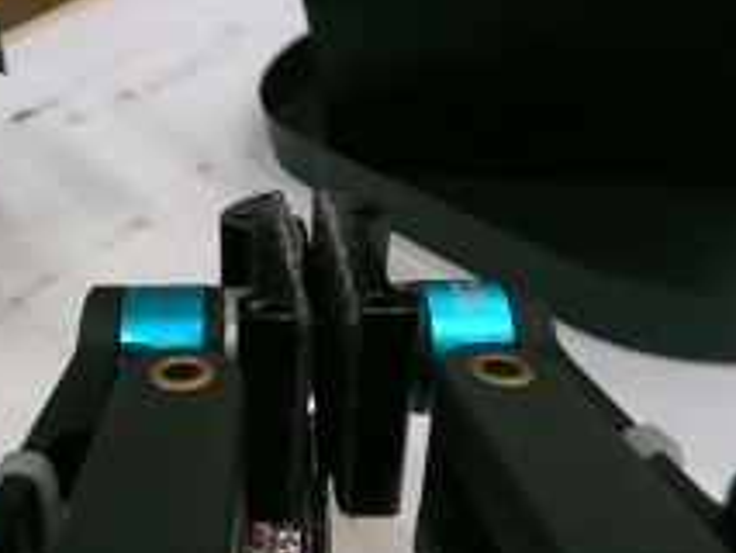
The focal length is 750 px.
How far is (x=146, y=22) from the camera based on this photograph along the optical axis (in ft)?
1.833

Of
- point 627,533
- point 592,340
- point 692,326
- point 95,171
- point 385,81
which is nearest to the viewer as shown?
point 627,533

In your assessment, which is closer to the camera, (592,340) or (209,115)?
(592,340)

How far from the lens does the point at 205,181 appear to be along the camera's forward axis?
37.8 cm

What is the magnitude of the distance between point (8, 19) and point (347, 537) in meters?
1.783

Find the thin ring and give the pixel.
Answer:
(309, 312)

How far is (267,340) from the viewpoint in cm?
8.4

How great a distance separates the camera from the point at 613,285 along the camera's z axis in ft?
0.831

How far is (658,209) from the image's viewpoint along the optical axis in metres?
0.321

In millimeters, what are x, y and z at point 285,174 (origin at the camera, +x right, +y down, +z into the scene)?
(-42, -51, 373)

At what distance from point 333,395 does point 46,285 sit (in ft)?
0.913

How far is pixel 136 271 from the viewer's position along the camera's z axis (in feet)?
1.080

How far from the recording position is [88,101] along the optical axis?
467 millimetres

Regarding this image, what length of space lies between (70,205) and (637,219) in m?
0.267

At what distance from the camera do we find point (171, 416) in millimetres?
66

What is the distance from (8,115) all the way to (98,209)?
158 millimetres

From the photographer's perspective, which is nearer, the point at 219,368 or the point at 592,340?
the point at 219,368

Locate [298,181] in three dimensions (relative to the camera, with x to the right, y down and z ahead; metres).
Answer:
(-0.035, -0.046, 0.366)
